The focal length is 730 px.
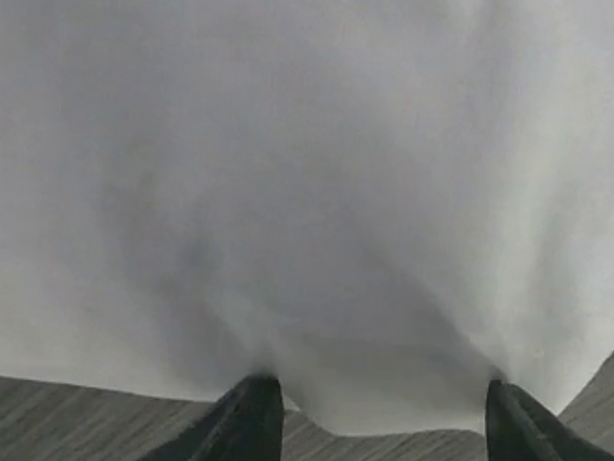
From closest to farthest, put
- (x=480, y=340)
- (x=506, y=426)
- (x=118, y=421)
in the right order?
1. (x=506, y=426)
2. (x=480, y=340)
3. (x=118, y=421)

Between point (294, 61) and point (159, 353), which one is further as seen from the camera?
point (159, 353)

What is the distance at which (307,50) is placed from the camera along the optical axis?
11.5cm

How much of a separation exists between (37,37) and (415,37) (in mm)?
57

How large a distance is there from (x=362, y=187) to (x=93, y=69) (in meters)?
0.046

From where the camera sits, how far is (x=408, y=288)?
133 mm

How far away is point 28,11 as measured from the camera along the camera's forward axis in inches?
4.57

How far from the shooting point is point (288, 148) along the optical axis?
12.2 centimetres

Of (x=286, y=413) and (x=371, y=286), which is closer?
(x=371, y=286)

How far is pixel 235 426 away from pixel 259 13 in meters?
0.062

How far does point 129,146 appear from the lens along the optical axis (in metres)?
0.125

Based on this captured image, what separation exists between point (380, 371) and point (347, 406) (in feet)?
0.037

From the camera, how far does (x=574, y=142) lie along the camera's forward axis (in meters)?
0.118

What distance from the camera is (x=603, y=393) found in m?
0.146

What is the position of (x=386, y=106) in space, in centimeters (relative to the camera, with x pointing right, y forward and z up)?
(1.3, 11.8, 2.0)

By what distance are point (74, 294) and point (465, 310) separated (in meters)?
0.073

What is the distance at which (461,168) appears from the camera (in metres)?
0.121

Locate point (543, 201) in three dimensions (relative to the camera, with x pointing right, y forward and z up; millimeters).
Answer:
(41, 123, 5)

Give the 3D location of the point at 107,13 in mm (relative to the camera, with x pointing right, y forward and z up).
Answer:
(-29, 115, 32)

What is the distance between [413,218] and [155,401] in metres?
0.069

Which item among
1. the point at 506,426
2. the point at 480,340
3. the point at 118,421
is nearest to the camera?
the point at 506,426

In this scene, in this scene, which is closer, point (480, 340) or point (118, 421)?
point (480, 340)

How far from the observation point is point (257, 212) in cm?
12.9
